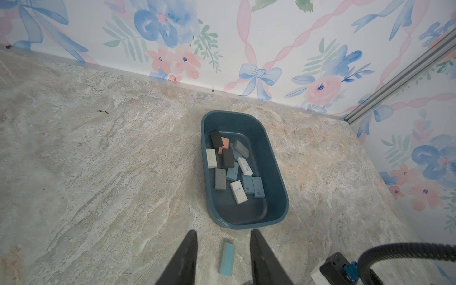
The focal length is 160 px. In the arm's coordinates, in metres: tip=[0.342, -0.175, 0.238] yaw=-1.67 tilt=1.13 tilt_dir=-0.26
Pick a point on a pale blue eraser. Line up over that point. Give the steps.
Pale blue eraser: pixel (227, 260)
Spot straight below the gripper: (182, 258)
Gap right in the image ≈ 0.075 m
Gap up in the image ≈ -0.003 m
Image right, in the arm's axes = (cos(yaw), sin(yaw)) = (cos(-1.67), sin(-1.67)) = (-0.099, -0.995)
Image up, in the arm's axes = (-sin(yaw), cos(yaw)) = (0.995, -0.099)
Move = gap right · image right + gap up · image up = 0.075 · (-0.099, -0.995) + (-0.003) · (0.995, -0.099) = (-0.010, -0.074) m
Target = tip + move = (0.342, -0.175) + (-0.010, -0.074) = (0.332, -0.249) m
Distance to move = √((-0.010)² + (-0.074)²) = 0.075 m
Already lined up (within 0.02 m)? 0.075 ≥ 0.02, so no
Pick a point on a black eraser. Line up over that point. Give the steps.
Black eraser: pixel (216, 139)
Spot straight below the gripper: (182, 258)
Gap right in the image ≈ 0.045 m
Gap up in the image ≈ 0.231 m
Image right, in the arm's axes = (cos(yaw), sin(yaw)) = (cos(-1.67), sin(-1.67)) = (-0.099, -0.995)
Image up, in the arm's axes = (-sin(yaw), cos(yaw)) = (0.995, -0.099)
Move = gap right · image right + gap up · image up = 0.045 · (-0.099, -0.995) + 0.231 · (0.995, -0.099) = (0.225, -0.068) m
Target = tip + move = (0.342, -0.175) + (0.225, -0.068) = (0.567, -0.243) m
Distance to move = √(0.225² + (-0.068)²) = 0.235 m
Already lined up (within 0.02 m)? 0.235 ≥ 0.02, so no
